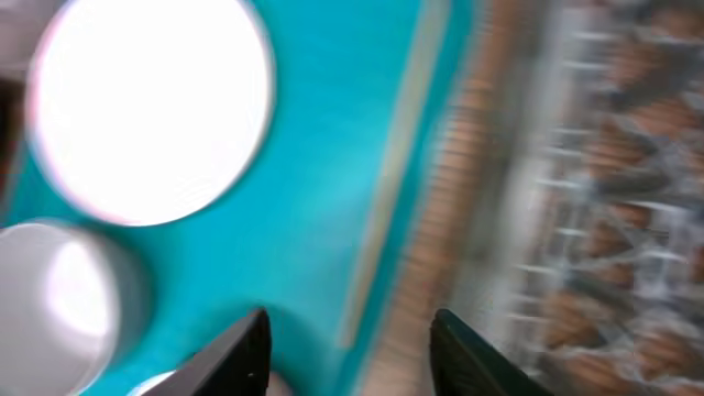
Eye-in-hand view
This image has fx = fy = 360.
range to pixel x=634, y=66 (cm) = 21
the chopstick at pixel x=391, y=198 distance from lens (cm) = 24
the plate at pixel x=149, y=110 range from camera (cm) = 27
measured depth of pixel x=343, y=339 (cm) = 24
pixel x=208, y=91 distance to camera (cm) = 26
